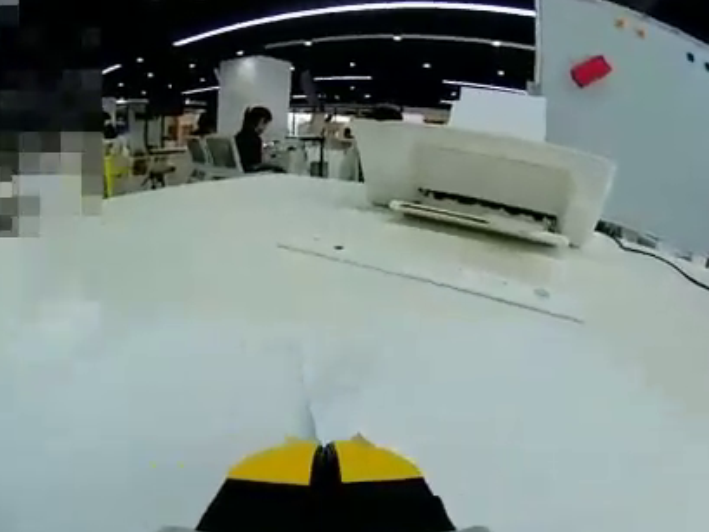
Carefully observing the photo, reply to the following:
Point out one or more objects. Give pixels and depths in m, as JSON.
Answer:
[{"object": "white printer", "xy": [486, 182], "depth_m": 0.561}, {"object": "flat white sheet", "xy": [531, 430], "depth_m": 0.137}, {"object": "white table", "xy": [117, 361], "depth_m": 0.153}]

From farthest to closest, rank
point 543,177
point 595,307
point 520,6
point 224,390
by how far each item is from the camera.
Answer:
1. point 520,6
2. point 543,177
3. point 595,307
4. point 224,390

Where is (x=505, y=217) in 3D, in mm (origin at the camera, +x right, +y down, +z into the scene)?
(253, -82, 571)

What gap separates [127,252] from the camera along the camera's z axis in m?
0.31

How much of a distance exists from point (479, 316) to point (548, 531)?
0.557 feet

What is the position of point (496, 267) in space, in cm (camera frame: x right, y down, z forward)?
(14.8, 0.1, 35.8)

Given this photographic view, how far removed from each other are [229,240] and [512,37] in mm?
5466

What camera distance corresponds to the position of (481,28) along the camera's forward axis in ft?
13.42

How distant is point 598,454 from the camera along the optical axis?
0.12 meters

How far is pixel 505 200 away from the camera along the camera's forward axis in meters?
0.57

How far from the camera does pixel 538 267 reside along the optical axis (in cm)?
37.4

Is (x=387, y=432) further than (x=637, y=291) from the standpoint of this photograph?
No

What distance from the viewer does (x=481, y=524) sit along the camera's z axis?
0.304ft

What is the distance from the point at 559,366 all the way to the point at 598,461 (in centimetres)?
7.9

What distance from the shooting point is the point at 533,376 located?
0.18 metres

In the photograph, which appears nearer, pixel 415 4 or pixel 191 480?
pixel 191 480

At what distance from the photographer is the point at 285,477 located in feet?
0.27

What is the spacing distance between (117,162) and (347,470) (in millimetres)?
2570
